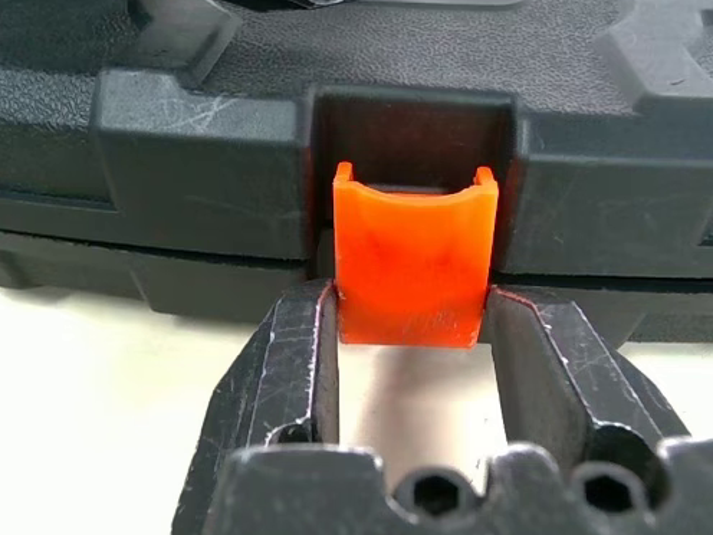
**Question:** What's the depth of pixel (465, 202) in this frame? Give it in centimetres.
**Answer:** Approx. 9.3 centimetres

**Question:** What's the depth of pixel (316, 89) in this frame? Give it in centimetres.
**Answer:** Approx. 9.7 centimetres

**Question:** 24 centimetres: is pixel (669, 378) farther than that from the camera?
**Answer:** No

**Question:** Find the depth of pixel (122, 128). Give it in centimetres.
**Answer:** Approx. 9.5 centimetres

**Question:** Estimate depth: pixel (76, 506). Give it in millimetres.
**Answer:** Approx. 109 millimetres

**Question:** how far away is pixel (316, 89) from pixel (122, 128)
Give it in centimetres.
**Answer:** Approx. 3.3 centimetres

